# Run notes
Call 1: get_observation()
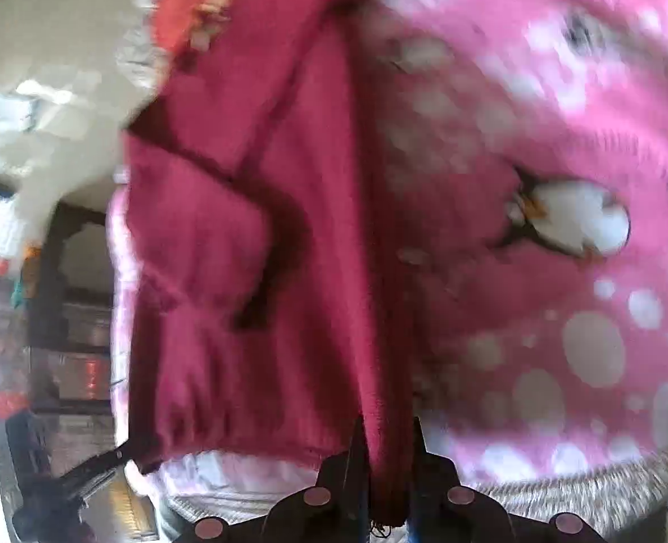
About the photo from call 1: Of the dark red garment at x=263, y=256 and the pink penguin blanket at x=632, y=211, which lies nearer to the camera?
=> the pink penguin blanket
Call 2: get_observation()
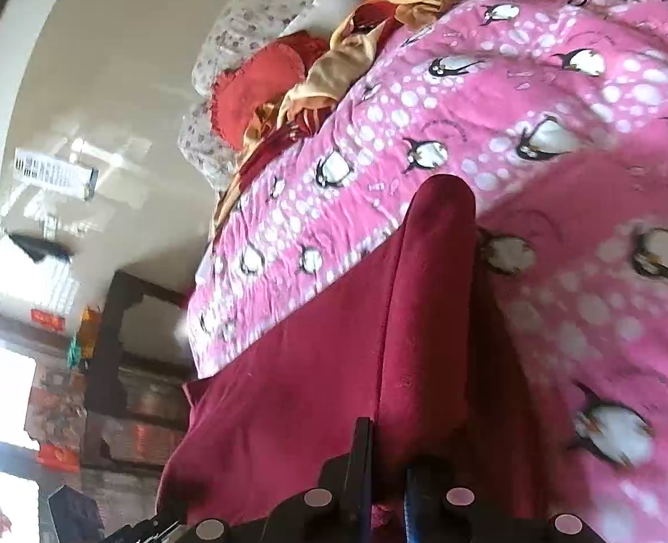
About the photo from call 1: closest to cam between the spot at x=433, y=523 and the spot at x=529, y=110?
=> the spot at x=433, y=523
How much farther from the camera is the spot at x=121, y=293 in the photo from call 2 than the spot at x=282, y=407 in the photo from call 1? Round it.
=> 149 cm
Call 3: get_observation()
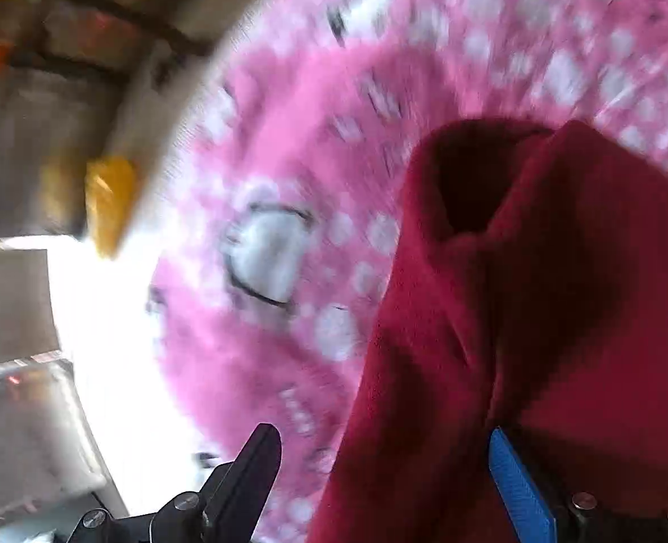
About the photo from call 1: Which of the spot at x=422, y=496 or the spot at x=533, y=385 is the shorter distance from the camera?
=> the spot at x=422, y=496
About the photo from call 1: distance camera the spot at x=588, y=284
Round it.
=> 9 cm
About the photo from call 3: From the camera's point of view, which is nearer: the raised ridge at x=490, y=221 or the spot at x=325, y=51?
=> the raised ridge at x=490, y=221
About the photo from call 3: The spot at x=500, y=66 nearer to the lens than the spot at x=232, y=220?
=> yes
